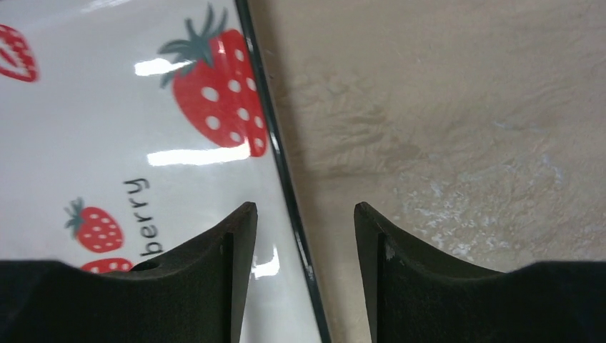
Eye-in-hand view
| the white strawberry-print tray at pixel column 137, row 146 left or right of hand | Left |
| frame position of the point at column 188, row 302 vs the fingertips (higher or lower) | Lower |
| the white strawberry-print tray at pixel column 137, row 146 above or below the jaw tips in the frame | Above |
